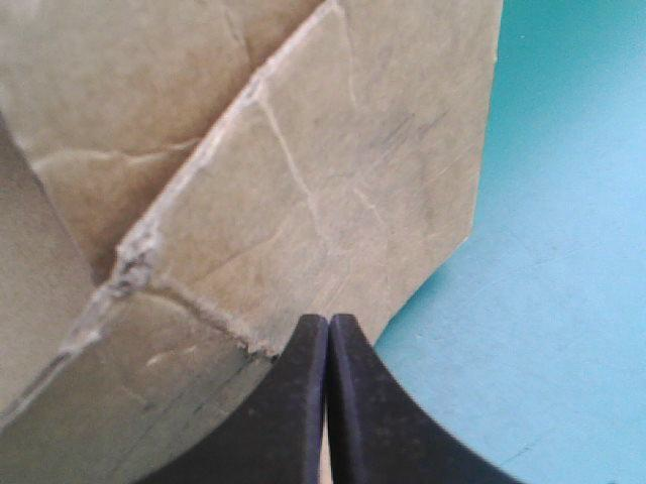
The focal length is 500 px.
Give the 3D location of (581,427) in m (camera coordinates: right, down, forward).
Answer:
(0.120, 0.096, 0.232)

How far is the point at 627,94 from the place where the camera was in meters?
0.322

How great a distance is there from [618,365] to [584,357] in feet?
0.051

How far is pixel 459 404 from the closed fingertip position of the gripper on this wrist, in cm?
14.3

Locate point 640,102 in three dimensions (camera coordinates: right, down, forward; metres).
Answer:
(0.201, -0.074, 0.318)

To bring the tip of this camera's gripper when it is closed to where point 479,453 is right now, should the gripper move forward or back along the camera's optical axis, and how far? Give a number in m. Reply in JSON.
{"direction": "forward", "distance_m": 0.106}

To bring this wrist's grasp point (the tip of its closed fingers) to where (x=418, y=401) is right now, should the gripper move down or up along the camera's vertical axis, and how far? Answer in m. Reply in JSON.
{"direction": "down", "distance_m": 0.055}

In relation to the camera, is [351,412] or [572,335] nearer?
[351,412]

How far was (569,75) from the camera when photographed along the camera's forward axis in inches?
13.05

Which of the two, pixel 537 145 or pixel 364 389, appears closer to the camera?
pixel 364 389

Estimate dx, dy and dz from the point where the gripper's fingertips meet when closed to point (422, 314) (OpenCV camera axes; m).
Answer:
(0.050, 0.017, 0.134)

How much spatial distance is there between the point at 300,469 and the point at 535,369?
0.215 meters

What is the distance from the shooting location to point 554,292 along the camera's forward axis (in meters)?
0.261

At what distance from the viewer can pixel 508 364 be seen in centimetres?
24.5

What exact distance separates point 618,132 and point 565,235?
0.084m

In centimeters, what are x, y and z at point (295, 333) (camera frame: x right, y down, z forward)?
(-0.6, 2.4, 10.6)

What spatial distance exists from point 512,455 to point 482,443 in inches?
0.52

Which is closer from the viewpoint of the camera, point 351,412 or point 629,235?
point 351,412

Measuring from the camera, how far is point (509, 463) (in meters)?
0.225

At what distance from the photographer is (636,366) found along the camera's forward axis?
24.3cm

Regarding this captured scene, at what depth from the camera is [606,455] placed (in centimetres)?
22.6

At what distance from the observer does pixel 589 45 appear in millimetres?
344

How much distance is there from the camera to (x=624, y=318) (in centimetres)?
25.4

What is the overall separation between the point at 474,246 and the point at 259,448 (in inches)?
8.87

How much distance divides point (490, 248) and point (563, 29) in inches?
7.30
